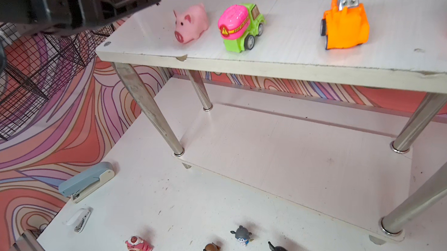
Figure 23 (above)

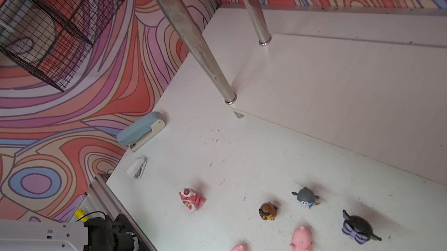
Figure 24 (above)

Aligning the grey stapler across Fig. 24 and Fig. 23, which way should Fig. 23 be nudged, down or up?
up
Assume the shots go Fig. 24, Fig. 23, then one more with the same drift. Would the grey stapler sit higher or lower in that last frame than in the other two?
lower
